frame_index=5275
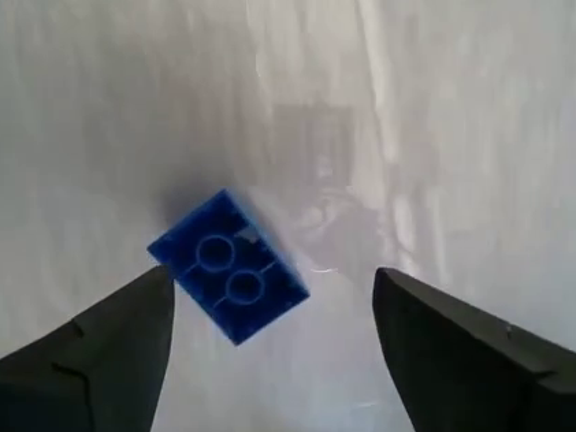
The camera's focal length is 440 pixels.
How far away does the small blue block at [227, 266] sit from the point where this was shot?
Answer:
13.7 cm
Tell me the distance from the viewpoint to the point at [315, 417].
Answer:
19.7 cm
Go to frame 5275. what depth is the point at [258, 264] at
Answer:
14.0 cm
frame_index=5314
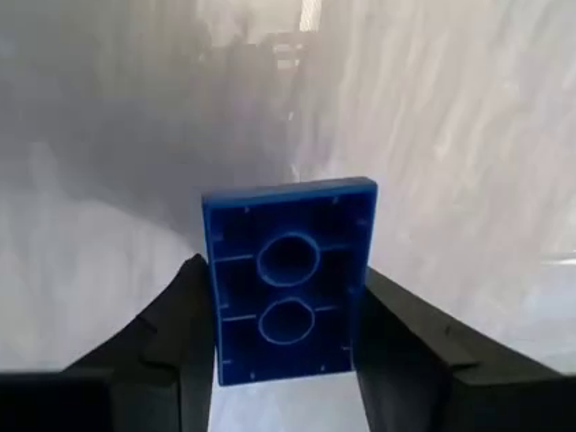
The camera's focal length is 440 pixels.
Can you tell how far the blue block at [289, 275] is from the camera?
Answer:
8.7 cm
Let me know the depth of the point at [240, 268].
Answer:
8.8 cm
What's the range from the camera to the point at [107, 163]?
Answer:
9.8 cm
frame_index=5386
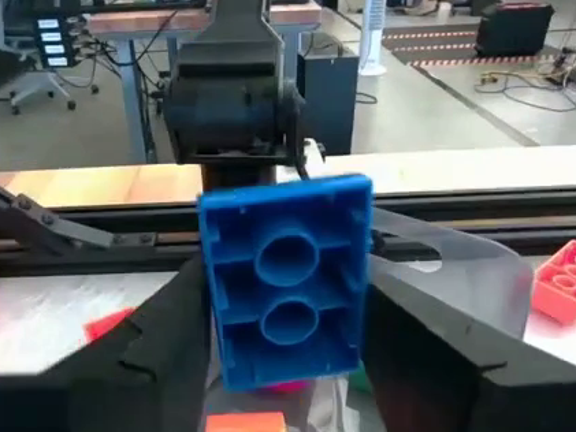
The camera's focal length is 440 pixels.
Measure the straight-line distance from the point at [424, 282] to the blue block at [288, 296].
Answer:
18.4 cm
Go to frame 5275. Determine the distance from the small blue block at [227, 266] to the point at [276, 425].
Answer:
9.6 cm
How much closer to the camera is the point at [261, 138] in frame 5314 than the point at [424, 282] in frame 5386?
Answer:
15.0 cm
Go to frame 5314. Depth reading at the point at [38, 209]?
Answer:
9.7 cm
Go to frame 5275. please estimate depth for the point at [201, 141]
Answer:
15.2 cm
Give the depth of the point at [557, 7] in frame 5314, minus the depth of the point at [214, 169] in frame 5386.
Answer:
-18.4 cm
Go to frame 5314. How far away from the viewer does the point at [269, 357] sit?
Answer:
9.4 cm
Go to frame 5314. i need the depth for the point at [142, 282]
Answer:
11.6 cm
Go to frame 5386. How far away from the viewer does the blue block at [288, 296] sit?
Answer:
9.2 cm
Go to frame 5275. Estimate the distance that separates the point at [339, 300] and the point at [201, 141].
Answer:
8.3 cm
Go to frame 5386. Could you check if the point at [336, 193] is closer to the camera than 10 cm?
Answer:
yes
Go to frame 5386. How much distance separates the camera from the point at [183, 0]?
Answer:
148.7 cm
